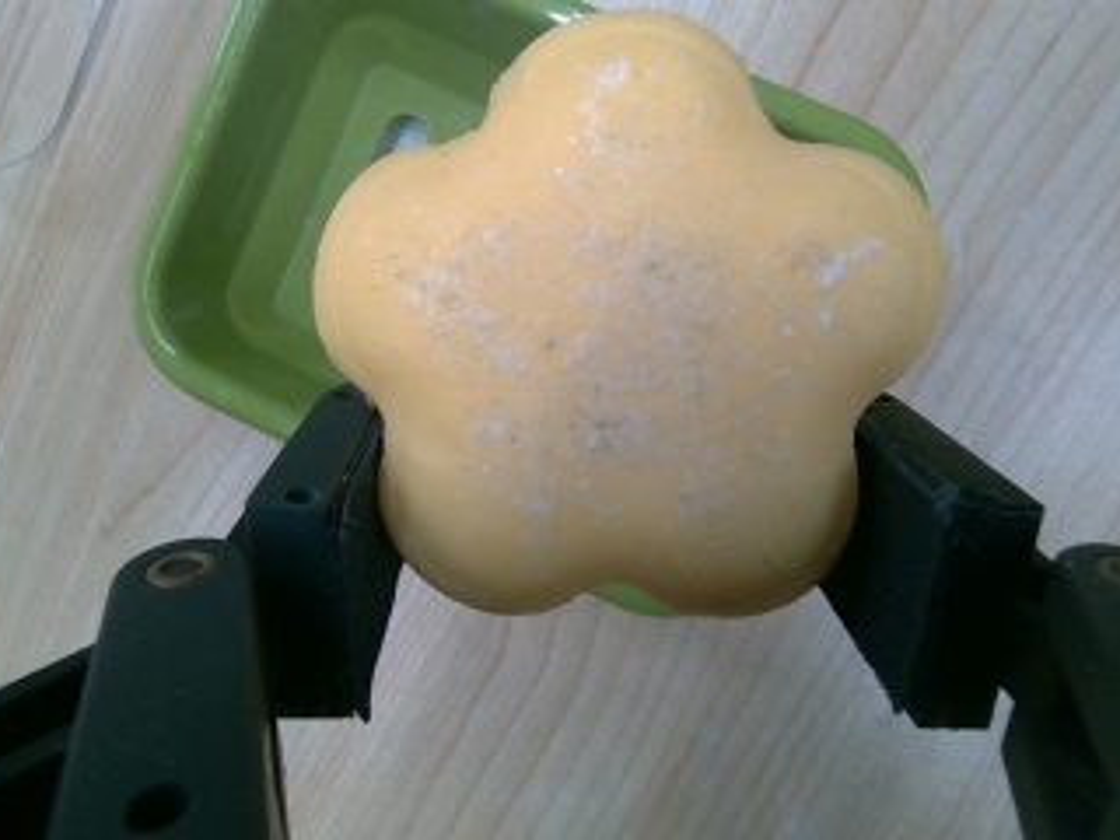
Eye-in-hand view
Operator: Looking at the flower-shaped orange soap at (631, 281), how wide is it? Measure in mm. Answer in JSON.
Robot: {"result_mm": 55}
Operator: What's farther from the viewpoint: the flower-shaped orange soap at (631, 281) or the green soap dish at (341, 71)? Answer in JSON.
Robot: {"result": "green soap dish"}
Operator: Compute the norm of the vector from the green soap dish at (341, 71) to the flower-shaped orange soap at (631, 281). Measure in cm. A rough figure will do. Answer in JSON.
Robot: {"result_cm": 12}
